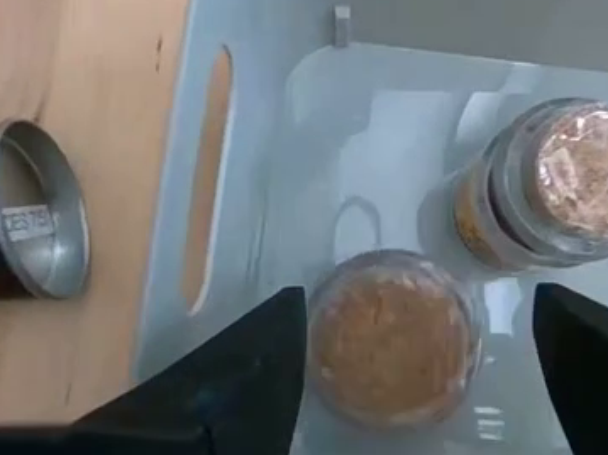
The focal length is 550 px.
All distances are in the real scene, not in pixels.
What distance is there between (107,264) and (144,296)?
9.2cm

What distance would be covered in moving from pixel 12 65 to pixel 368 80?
0.391ft

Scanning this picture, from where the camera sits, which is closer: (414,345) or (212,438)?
(212,438)

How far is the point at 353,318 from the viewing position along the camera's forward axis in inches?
4.53

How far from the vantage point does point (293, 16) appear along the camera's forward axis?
160 millimetres

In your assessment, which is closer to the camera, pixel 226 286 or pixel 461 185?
pixel 226 286

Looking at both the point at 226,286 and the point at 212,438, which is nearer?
the point at 212,438

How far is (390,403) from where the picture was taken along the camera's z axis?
0.367ft

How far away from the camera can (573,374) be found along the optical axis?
8.5 cm

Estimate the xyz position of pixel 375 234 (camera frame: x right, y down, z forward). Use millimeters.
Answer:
(23, 2, 177)

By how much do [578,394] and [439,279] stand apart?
40 mm

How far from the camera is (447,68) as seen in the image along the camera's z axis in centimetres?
18.1

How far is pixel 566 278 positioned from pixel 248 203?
104 millimetres

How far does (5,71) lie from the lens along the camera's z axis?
0.193 meters

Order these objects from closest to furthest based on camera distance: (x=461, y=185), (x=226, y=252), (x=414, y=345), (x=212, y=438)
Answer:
(x=212, y=438) → (x=414, y=345) → (x=226, y=252) → (x=461, y=185)

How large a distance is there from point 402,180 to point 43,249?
108mm

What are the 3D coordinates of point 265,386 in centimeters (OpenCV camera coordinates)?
(-0.5, 2.3, 8.0)

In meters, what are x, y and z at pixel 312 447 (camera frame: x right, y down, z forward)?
(0.003, 0.067, 0.169)

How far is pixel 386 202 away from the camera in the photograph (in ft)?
0.584

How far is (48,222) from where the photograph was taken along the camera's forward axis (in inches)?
6.56

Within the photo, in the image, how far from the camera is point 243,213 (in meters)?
0.156

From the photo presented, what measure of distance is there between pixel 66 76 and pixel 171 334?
0.122 meters

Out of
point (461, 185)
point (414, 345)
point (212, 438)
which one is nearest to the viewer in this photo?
point (212, 438)
